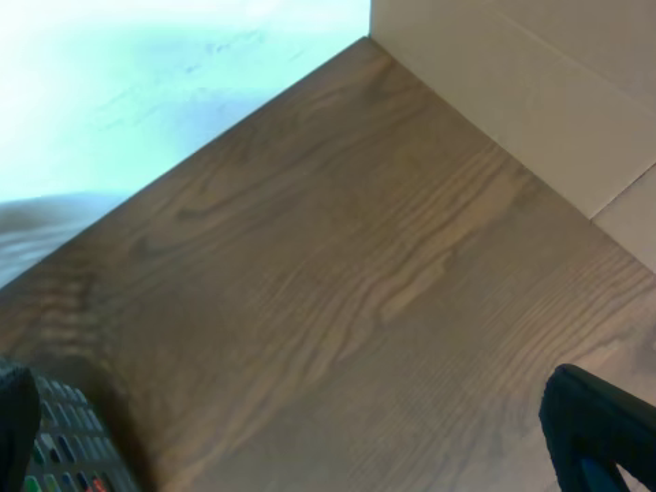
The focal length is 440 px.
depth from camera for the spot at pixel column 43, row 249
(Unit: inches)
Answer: Roughly 22.5 inches from the viewpoint.
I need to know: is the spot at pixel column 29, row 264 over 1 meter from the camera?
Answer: no
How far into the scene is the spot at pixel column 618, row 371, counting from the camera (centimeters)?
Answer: That's 49.7 centimeters.
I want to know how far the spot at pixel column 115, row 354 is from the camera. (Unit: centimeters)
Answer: I'd estimate 52.9 centimeters.
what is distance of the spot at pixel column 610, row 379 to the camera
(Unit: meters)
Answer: Approximately 0.495 meters.
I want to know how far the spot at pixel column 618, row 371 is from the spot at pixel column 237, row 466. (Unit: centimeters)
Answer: Roughly 42.7 centimeters in a straight line.
